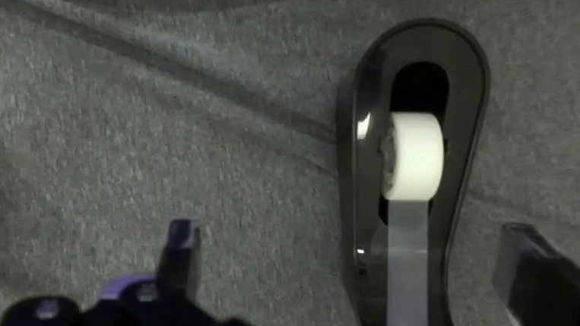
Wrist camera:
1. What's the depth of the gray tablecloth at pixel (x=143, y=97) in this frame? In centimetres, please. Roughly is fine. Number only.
32
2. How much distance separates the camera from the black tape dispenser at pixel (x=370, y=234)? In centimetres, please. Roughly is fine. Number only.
30
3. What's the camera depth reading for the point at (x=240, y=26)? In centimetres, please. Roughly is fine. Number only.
32
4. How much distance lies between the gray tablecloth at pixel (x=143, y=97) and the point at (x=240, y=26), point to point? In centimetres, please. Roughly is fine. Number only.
7
